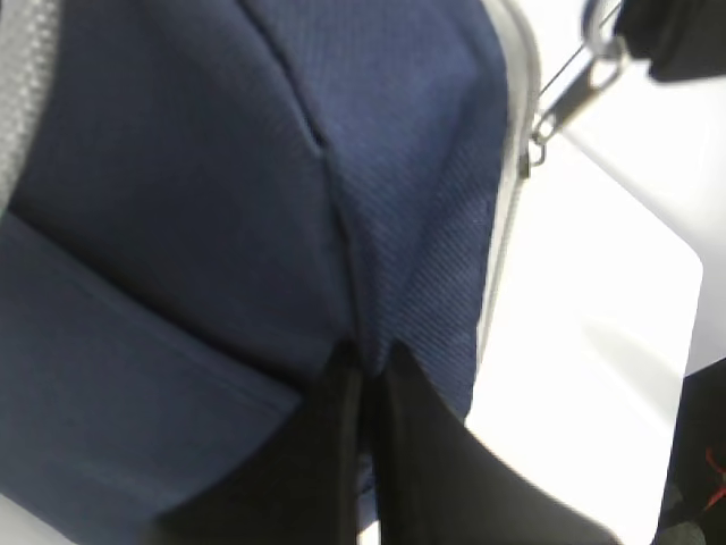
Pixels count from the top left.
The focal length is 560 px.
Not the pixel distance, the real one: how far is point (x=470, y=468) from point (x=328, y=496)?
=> It's about 2.0 cm.
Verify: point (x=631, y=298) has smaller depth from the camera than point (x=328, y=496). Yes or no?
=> no
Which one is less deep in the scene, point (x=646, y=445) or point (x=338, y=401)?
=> Should be point (x=338, y=401).
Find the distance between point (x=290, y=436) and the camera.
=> 8.0 cm or so.
